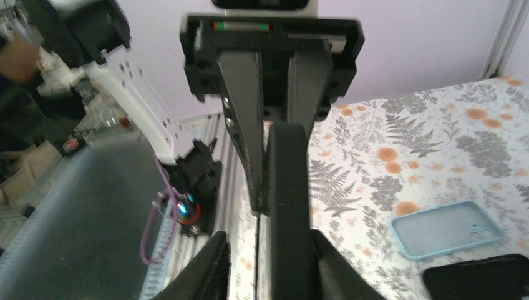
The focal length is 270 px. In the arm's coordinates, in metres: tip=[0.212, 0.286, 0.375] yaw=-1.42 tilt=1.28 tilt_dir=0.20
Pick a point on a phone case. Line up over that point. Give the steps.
Phone case: at (491, 278)
Where the gripper would land: (271, 247)
Error right in the image ≈ 0.256 m
Error up in the image ≈ 0.117 m (measured parallel to the ground, though from here the point appears below the landing spot)
Image right, in the arm's axes = (cos(yaw), sin(yaw)) = (cos(-1.42), sin(-1.42)) = (0.150, -0.989)
Image up, in the arm's axes = (-sin(yaw), cos(yaw)) = (0.989, 0.150)
Move = error right × image right + error up × image up = 0.256 × (0.150, -0.989) + 0.117 × (0.989, 0.150) = (0.154, -0.236) m
Target = tip + move = (0.212, 0.286) + (0.154, -0.236) = (0.366, 0.050) m
Length of the move = √(0.154² + (-0.236)²) = 0.282 m
Already lined up (within 0.02 m)? 0.282 ≥ 0.02, so no
